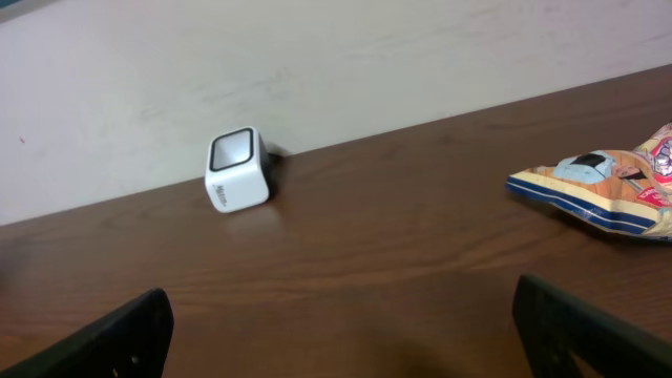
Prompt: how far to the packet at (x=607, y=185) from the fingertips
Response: 11.2 inches

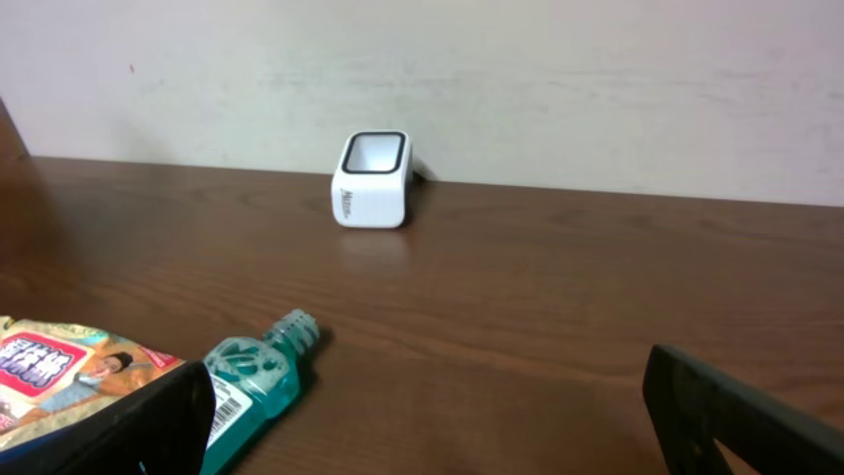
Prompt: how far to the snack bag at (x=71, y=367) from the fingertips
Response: 12.5 inches

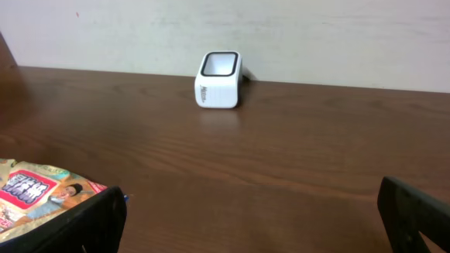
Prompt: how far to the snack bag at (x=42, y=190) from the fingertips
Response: 12.5 inches

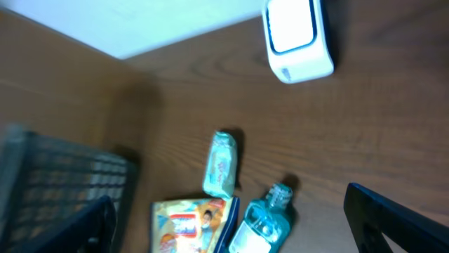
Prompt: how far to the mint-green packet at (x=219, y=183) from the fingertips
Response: 12.5 inches

